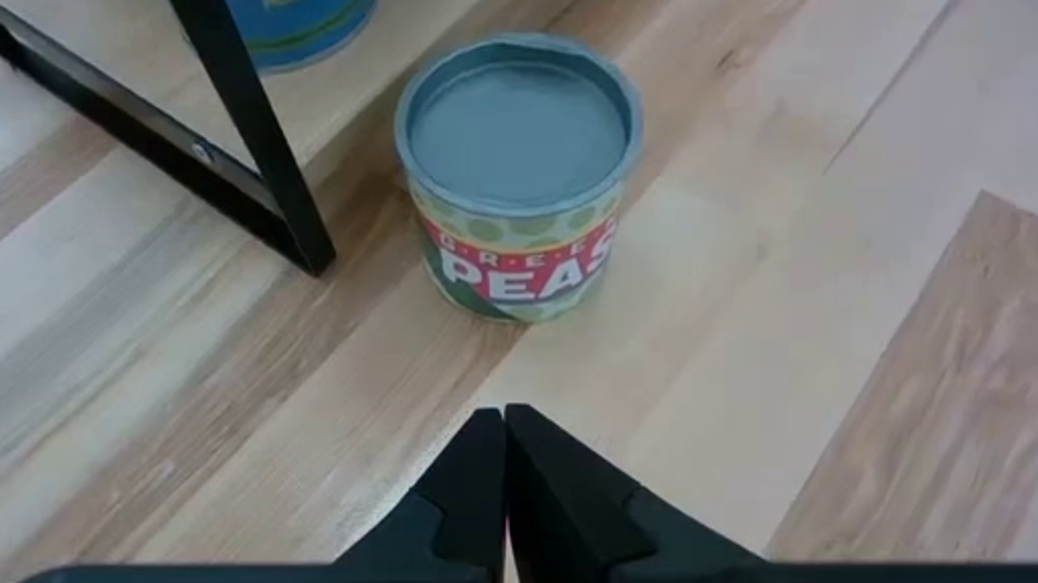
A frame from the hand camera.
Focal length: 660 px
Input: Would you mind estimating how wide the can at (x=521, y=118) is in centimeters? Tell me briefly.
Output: About 5 cm, judging by the image.
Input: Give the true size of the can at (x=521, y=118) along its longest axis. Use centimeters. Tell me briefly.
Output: Probably 8 cm.
